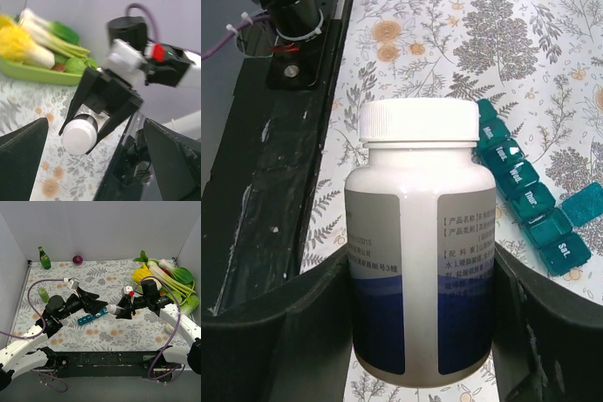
Q: Looking at this photo, what's the depth of the spot at (x=215, y=213)? A rough figure will do. Write numbers in words.
A: thirty-nine centimetres
Q: Looking at this photo, what's the depth of the containers at pixel (x=530, y=200)? A rough figure will do. Write numbers in words.
A: thirty-two centimetres
Q: Looking at this photo, what's the depth of the white pill bottle at pixel (x=422, y=252)? A rough figure will do. Write numbers in words.
A: nine centimetres
